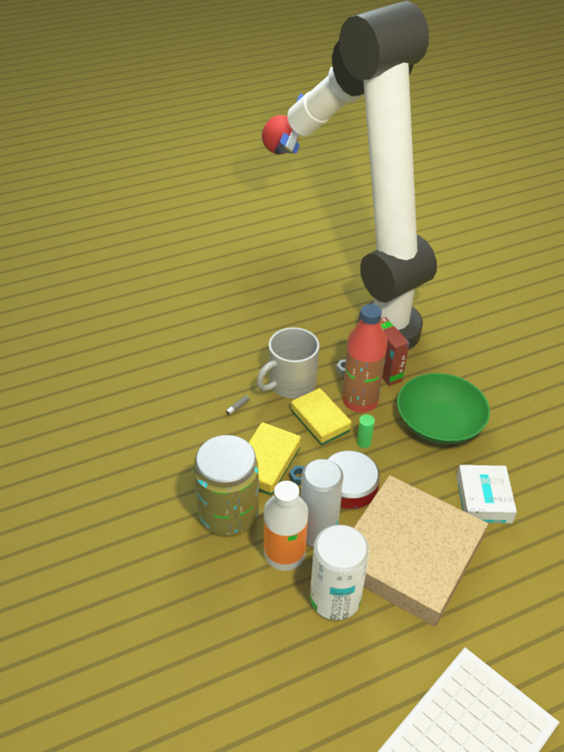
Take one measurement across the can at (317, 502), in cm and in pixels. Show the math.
Real span ≈ 4.6 cm
Edge pixels: (304, 501), (340, 504)
Apparent span = √((340 − 304)² + (504 − 501)²) = 36 px
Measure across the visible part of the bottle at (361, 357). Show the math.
Real span ≈ 5.6 cm
Edge pixels: (347, 356), (384, 360)
Apparent span = √((384 − 347)² + (360 − 356)²) = 37 px
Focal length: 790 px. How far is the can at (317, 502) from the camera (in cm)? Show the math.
Depth = focal length × real span / apparent span = 790 × 4.6 / 36 = 100.9 cm
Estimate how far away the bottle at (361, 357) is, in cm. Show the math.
Depth = focal length × real span / apparent span = 790 × 5.6 / 37 = 119.6 cm
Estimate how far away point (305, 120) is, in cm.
131.3
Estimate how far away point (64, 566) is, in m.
1.06
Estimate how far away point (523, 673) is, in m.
0.96
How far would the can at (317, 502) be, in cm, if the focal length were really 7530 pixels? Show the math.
Depth = focal length × real span / apparent span = 7530 × 4.6 / 36 = 962.2 cm
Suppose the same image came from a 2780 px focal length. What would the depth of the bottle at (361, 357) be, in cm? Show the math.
Depth = focal length × real span / apparent span = 2780 × 5.6 / 37 = 420.8 cm
